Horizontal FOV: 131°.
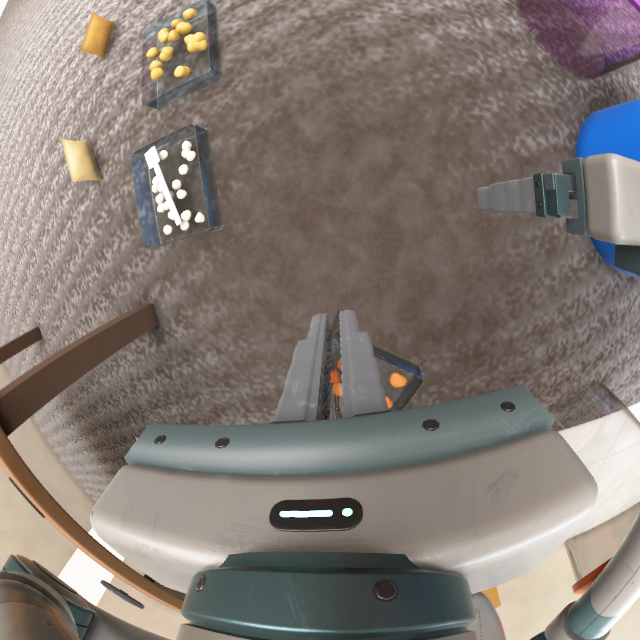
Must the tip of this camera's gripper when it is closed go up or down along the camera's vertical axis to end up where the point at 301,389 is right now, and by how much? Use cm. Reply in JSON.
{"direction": "down", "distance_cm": 2.4}

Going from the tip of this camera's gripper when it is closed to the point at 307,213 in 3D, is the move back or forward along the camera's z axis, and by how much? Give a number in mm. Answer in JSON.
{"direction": "forward", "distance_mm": 228}

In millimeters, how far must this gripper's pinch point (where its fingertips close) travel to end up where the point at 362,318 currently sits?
287

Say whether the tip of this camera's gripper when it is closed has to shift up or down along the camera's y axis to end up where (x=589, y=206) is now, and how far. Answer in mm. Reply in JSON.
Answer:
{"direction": "up", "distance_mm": 67}

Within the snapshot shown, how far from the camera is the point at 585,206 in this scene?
0.318 ft

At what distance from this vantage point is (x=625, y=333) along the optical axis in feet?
1.275

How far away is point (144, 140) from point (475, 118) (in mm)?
628

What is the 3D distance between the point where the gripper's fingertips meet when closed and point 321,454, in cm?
14.7

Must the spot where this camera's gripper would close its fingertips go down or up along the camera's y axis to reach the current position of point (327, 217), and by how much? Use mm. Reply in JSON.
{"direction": "up", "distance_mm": 172}

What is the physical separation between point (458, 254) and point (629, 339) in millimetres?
574

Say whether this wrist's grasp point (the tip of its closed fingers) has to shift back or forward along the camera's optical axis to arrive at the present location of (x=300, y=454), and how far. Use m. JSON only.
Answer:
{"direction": "back", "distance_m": 0.143}

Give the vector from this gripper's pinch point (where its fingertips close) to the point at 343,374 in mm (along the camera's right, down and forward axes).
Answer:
(-1, 19, -88)

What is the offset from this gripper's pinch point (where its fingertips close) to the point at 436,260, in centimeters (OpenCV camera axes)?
(18.2, -10.4, 22.2)

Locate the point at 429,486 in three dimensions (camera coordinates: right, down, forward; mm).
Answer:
(23, 35, 48)

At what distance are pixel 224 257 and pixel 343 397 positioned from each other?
44.7cm

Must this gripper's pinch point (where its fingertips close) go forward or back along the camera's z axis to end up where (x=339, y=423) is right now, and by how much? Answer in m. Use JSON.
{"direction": "back", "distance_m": 0.133}

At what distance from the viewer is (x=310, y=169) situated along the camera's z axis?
1.337 ft

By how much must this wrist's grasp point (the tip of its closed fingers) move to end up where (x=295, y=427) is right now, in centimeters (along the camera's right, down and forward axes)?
(-1.9, 2.6, -13.2)

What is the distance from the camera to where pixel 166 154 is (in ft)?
1.311

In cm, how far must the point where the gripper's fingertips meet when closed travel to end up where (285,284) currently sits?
29.6
